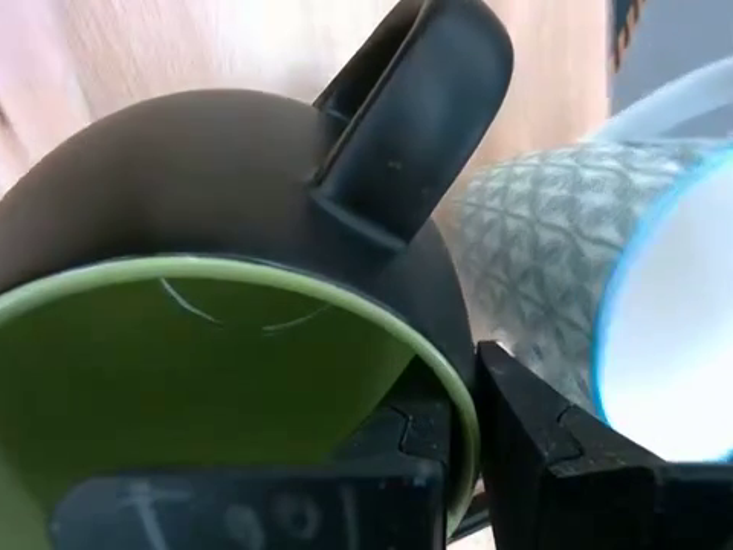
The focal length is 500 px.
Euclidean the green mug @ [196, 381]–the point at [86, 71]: 20.7 centimeters
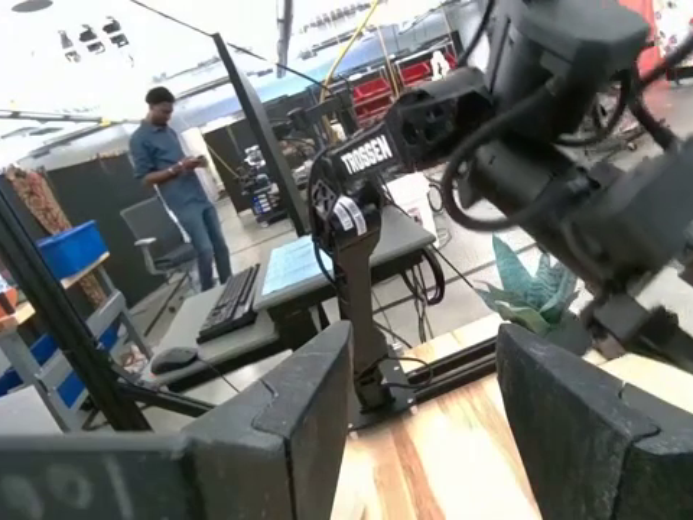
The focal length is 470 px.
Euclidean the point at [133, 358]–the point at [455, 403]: 313.3 centimeters
